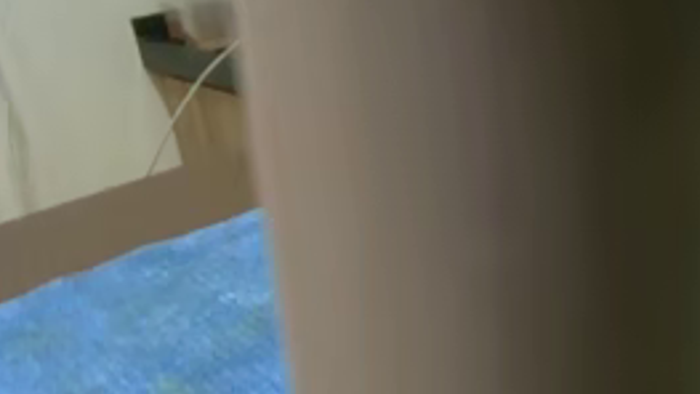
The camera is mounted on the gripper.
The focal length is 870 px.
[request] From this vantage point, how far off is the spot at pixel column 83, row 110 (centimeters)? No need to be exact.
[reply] 161 centimeters
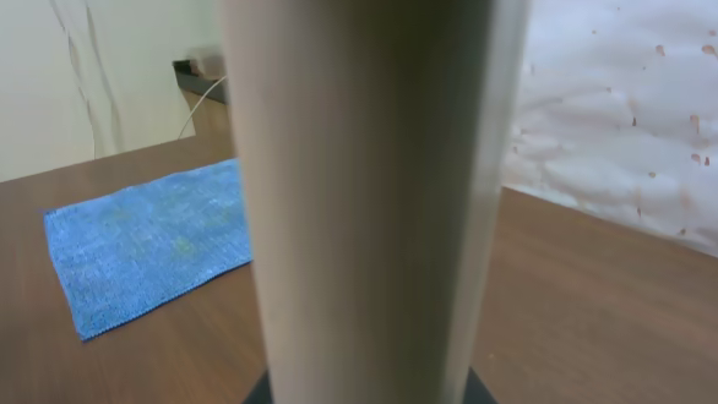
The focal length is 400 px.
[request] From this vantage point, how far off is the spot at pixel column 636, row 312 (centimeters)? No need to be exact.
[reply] 32 centimeters
